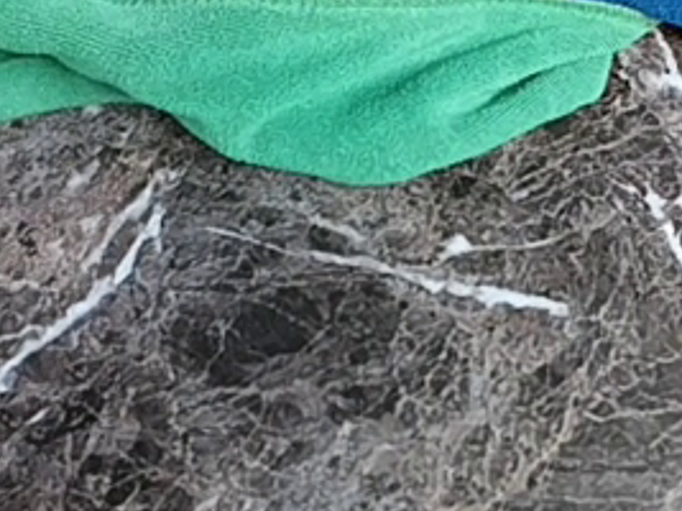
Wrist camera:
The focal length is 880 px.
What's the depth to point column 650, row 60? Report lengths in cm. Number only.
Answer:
32.2
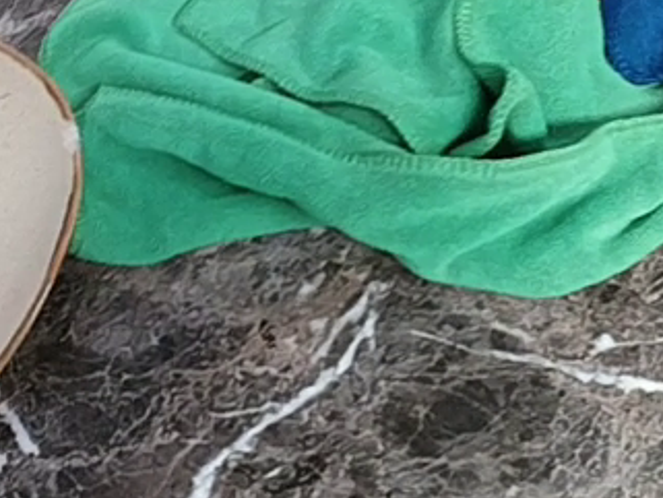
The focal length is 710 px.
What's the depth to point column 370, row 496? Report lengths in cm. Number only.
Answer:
24.9
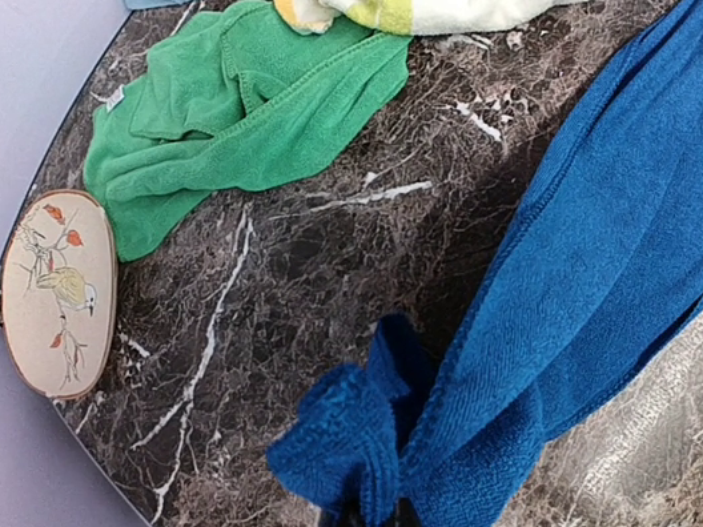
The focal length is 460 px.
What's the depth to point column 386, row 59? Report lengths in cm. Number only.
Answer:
28.0
